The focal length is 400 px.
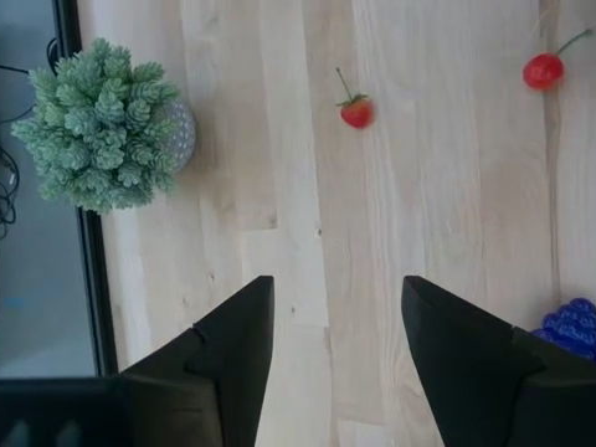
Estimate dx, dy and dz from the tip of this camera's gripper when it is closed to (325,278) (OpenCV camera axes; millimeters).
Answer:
(15, 32, 273)

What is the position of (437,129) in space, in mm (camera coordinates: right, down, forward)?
(115, -77, 327)

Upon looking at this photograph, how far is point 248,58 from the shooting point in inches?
15.71

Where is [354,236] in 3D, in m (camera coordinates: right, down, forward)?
(0.052, 0.012, 0.366)

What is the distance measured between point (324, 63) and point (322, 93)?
27 mm

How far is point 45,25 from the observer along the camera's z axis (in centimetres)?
174.9

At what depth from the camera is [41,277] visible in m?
1.955

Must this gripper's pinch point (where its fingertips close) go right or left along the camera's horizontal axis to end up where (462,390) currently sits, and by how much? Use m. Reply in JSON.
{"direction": "right", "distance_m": 0.019}

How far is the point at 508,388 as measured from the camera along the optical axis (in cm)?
5.9

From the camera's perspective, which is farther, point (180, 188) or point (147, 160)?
point (180, 188)

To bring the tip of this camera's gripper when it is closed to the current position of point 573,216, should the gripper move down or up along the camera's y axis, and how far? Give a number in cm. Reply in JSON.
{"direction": "up", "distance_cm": 2.5}

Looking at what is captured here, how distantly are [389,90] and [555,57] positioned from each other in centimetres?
12.2

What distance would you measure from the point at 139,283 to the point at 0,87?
78.87 inches

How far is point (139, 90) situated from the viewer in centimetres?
33.9

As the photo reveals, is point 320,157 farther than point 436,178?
Yes

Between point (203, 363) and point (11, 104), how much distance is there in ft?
7.644

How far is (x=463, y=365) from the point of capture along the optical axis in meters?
0.072

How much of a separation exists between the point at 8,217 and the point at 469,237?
2329 mm

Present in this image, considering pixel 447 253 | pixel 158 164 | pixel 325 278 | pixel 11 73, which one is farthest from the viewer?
pixel 11 73

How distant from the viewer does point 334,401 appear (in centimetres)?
39.0

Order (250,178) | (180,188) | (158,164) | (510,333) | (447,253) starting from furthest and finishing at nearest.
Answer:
(180,188) → (250,178) → (158,164) → (447,253) → (510,333)

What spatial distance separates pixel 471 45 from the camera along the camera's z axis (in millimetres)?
311

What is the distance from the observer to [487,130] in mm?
311

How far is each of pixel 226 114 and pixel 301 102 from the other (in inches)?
3.36

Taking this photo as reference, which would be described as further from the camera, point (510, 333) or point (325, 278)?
point (325, 278)

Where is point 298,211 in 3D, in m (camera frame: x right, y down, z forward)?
(0.001, -0.011, 0.389)

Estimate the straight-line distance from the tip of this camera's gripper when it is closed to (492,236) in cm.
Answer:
25.2
